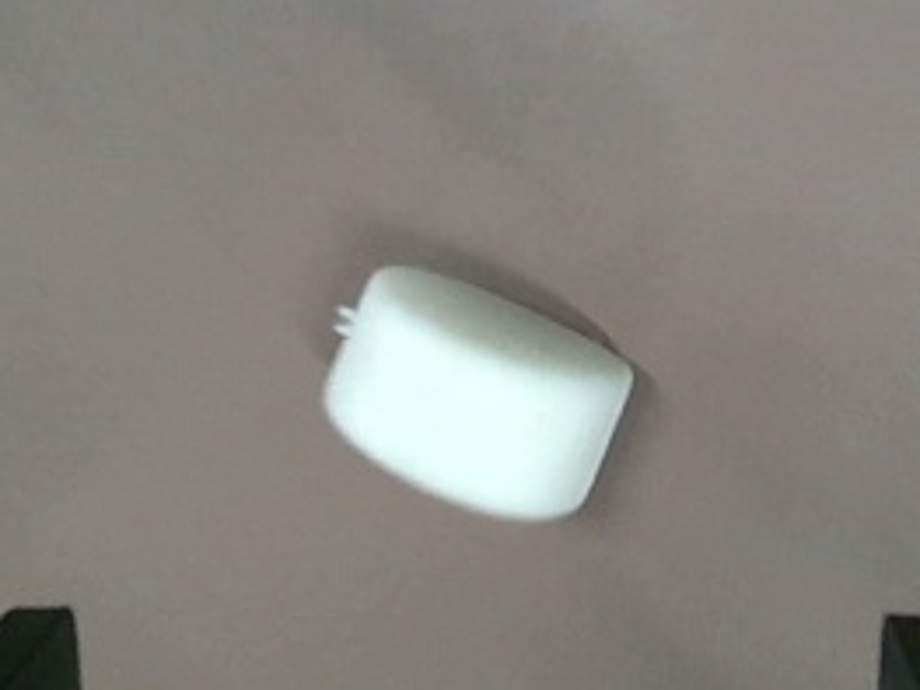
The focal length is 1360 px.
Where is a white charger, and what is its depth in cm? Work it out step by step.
Location: (477, 394)
Edge pixels: (336, 339), (606, 455)
Size in the image = √((606 - 336)² + (455 - 339)²) = 294 px
Actual size ≈ 6.1 cm
Depth = focal length · actual size / size in the image = 1360 · 6.1 / 294 = 28.2 cm
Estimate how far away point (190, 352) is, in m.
0.317
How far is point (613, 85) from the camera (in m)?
0.297
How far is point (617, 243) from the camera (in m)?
0.300
